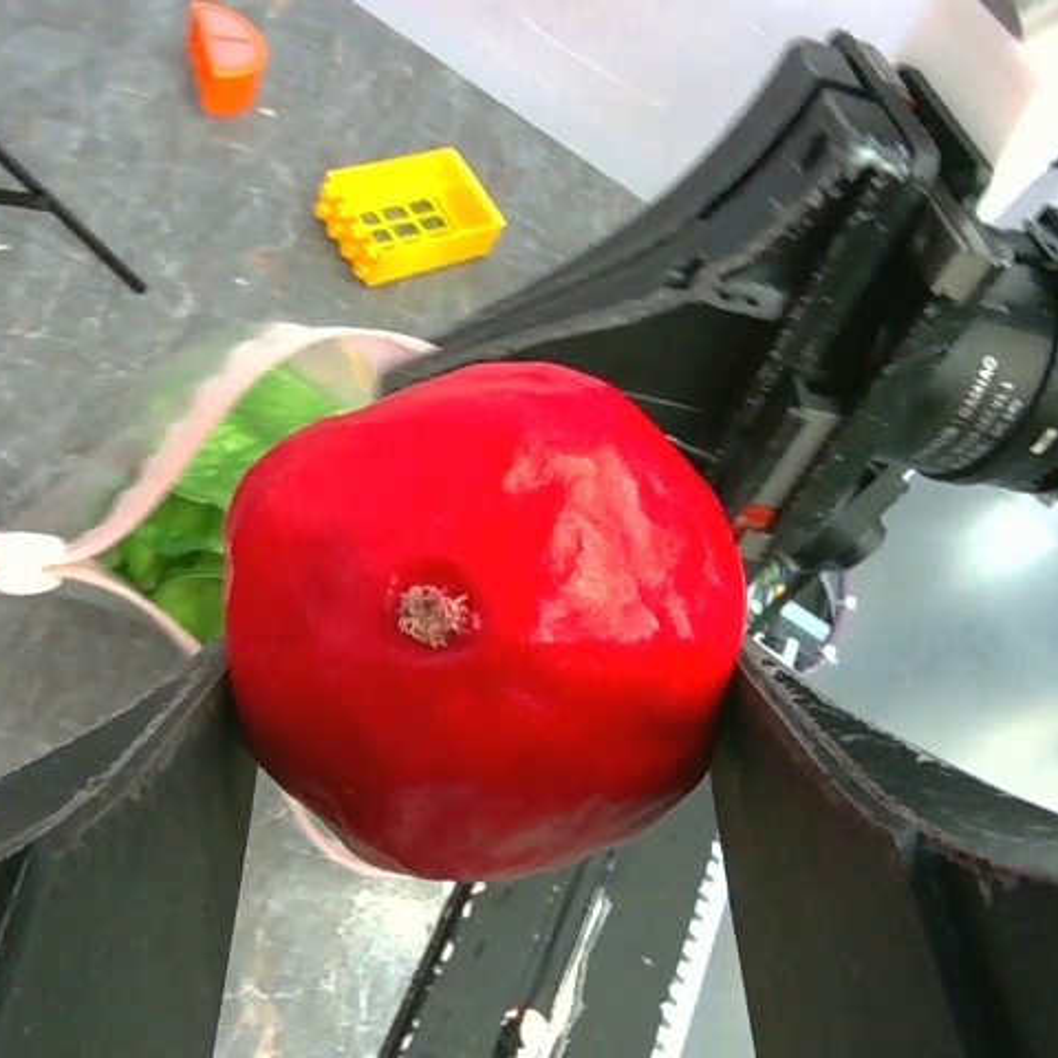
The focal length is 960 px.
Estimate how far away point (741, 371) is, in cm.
20.9
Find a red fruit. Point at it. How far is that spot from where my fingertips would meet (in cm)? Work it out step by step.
Where the fingertips would meet: at (485, 651), depth ~ 14.9 cm
Red fruit: at (486, 611), depth ~ 10.3 cm
Ahead = object depth - fingertip depth = 10.3 - 14.9 = -4.6 cm
Right of the fingertips ~ 0.1 cm
Down from the fingertips ~ -1.0 cm
Straight-line distance = sqrt(ahead**2 + right**2 + down**2) = sqrt((-4.6)**2 + 0.1**2 + (-1.0)**2) = 4.7 cm
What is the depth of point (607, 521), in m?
0.11
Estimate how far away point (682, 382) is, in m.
0.22
